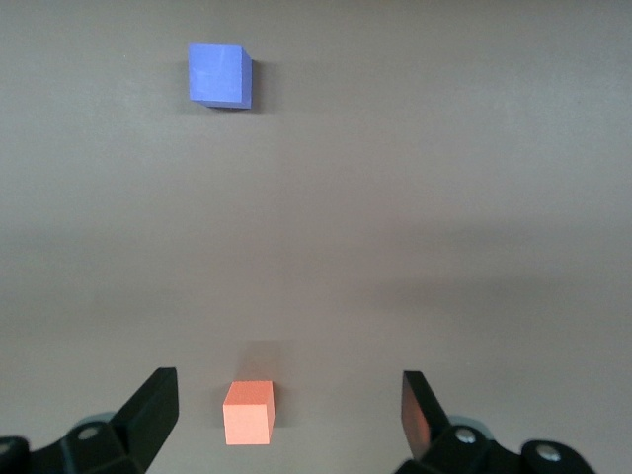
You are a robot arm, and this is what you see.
Picture the camera frozen in place: which way must the purple block at column 219, row 76 move to reach the horizontal centre of the image?
right
Give the sideways direction in the photo in which the orange block at column 248, row 413 must be moved to align with the gripper.
right
in the photo, does the purple block at column 219, row 76 have to go down or up to get to the orange block at column 248, row 413?
down
